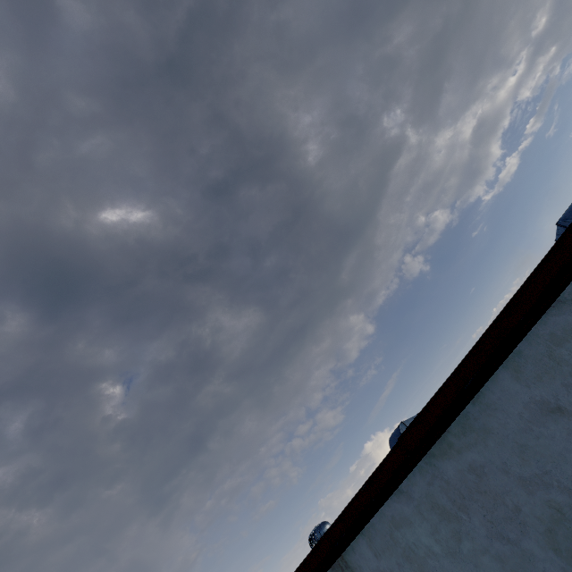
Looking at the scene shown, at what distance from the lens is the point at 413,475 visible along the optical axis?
3082 millimetres

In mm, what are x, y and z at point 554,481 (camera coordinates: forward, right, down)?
(2381, 2236, 1626)

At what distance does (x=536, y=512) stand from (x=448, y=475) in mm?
669

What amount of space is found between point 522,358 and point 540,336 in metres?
0.25

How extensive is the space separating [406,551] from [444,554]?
40cm

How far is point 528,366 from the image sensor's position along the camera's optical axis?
2.60 meters

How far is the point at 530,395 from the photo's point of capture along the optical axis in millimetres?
2561

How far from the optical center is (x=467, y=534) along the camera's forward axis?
270 cm

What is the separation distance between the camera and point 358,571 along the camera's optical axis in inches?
130

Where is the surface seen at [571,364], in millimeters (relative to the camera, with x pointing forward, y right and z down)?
(2420, 2416, 662)

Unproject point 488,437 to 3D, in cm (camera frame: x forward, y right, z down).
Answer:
(271, 192, 144)

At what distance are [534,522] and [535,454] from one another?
547 millimetres

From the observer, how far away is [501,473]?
8.55ft

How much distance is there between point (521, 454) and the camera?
2539 millimetres

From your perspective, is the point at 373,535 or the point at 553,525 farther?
the point at 373,535

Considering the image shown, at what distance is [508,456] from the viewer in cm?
259

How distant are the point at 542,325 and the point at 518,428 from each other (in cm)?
95

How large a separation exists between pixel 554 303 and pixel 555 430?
1.08 m

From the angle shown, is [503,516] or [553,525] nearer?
[553,525]

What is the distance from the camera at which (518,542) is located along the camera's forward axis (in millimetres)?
2465

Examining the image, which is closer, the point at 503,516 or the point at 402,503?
the point at 503,516
